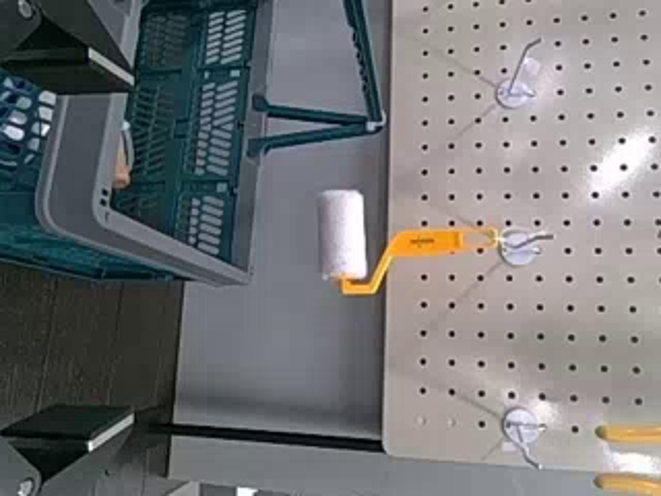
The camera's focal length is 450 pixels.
Q1. Of the two, point [52, 325] and point [294, 50], which one is farther back?
A1. point [294, 50]

Q2. What's the camera depth reading for point [60, 292]? Answer in inches.
A2. 15.0

Q3. What's the 3D distance point [60, 292] to point [52, 325]? Answer in inches.
A3. 1.1

Q4. In the actual world, point [29, 358] is how far from point [294, 50]? Answer in inches.
A4. 18.0

Q5. Which one's further back, point [372, 333] or point [29, 358]?
A5. point [372, 333]

Q6. Is point [40, 251] more distant from the camera than 9.6 inches? Return a boolean.
A6. True

